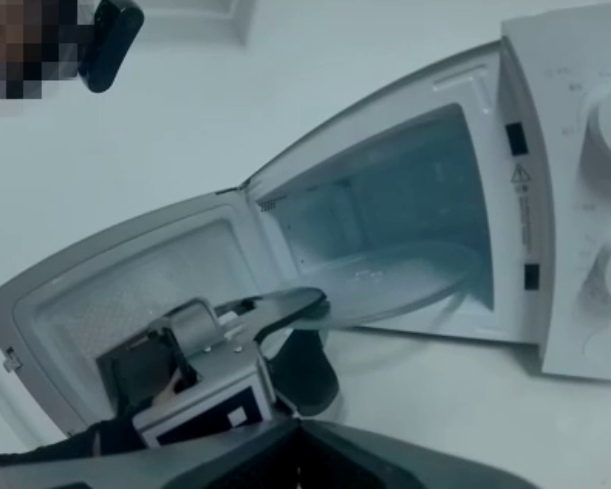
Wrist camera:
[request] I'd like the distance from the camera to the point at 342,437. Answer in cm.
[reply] Roughly 7.0 centimeters from the viewpoint.
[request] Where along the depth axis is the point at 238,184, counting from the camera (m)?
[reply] The depth is 0.342 meters.
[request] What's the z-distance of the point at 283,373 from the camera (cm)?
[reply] Roughly 15.5 centimeters.
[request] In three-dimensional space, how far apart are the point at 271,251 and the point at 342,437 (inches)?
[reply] About 11.7 inches, straight-line.
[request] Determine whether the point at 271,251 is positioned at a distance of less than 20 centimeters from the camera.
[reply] Nope
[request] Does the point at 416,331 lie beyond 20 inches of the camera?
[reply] Nope
